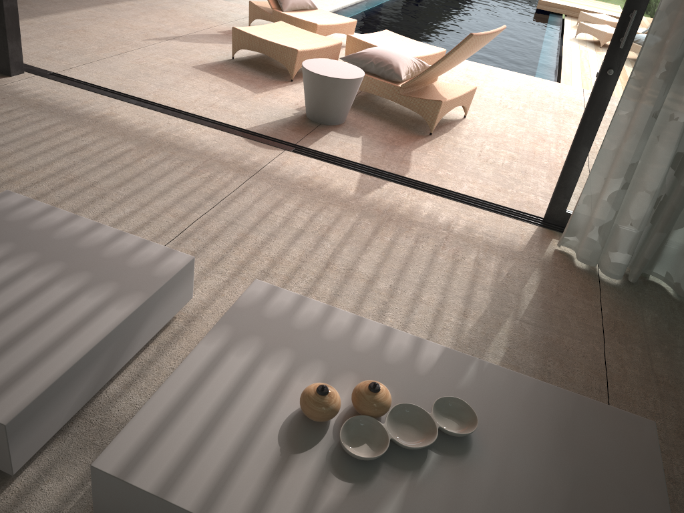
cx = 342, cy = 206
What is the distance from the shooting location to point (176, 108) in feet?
14.0

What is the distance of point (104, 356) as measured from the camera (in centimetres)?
187

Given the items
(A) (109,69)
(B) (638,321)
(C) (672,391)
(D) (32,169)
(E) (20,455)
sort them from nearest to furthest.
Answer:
(E) (20,455) < (C) (672,391) < (B) (638,321) < (D) (32,169) < (A) (109,69)

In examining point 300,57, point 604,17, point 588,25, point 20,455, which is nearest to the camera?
point 20,455

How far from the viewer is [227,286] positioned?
2547 mm

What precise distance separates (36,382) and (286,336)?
74 cm

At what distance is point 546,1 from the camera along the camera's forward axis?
1385 cm

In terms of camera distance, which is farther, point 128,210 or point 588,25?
point 588,25

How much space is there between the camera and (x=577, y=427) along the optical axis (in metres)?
1.83

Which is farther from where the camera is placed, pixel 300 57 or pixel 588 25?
pixel 588 25

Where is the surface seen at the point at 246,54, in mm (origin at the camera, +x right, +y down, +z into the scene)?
(-934, -1486, 5750)

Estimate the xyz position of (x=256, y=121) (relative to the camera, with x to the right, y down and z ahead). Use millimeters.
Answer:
(-620, -624, 4298)

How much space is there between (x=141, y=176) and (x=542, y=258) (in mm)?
2248

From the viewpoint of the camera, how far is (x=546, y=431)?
179 cm

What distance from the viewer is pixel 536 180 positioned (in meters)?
4.18

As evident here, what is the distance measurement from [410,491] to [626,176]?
81.5 inches

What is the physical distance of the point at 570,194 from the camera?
136 inches

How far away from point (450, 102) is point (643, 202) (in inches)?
78.6

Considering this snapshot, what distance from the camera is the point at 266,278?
265 cm

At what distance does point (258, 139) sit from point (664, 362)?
8.70 feet

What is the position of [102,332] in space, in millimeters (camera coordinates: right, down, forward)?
(-750, 395, 1848)

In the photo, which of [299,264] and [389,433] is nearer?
[389,433]

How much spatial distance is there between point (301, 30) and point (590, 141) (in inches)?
132
